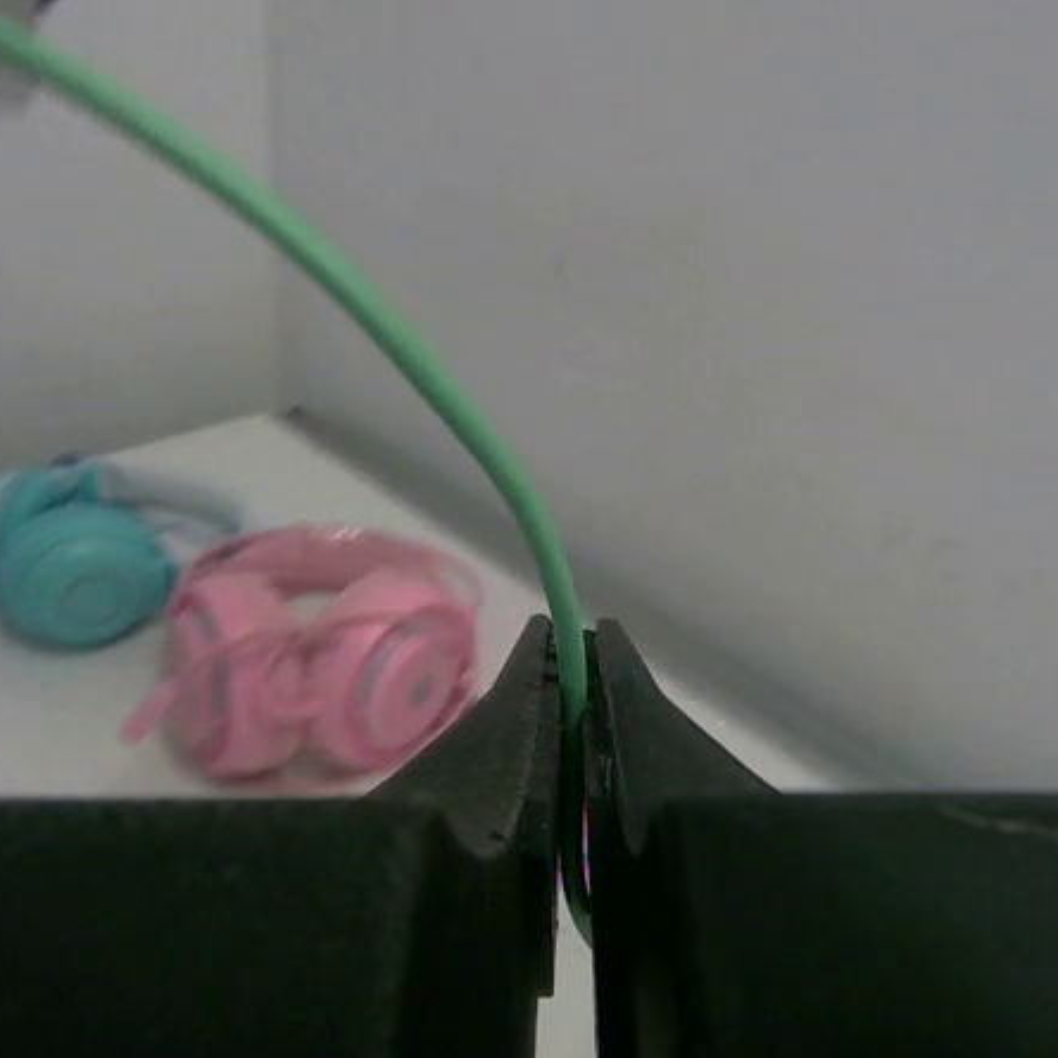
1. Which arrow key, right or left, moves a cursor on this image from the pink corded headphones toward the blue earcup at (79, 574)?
Left.
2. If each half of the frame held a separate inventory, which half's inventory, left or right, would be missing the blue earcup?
Right.
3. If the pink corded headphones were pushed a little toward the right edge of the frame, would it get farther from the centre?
No.
